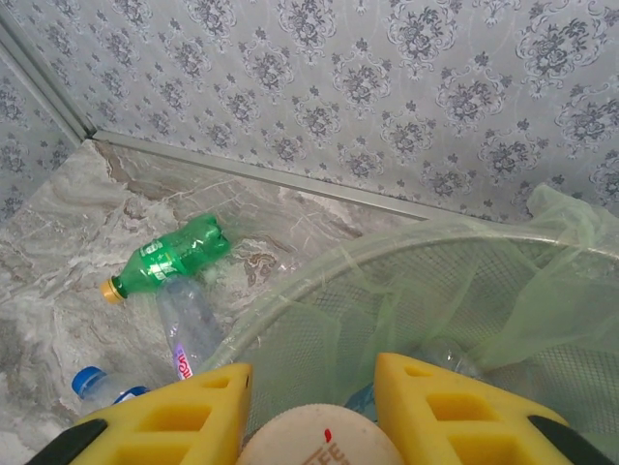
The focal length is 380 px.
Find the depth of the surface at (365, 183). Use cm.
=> 55.4 cm
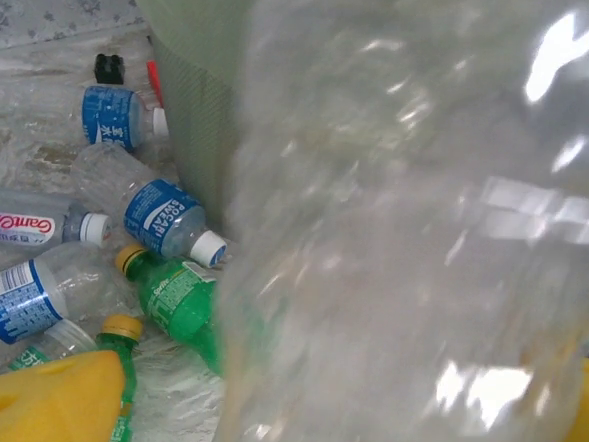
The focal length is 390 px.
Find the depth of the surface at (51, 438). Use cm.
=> 7.2 cm
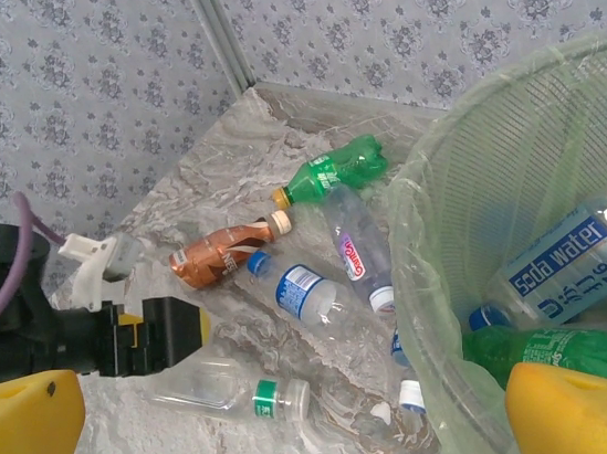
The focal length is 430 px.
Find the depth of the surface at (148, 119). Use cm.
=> 77.1 cm
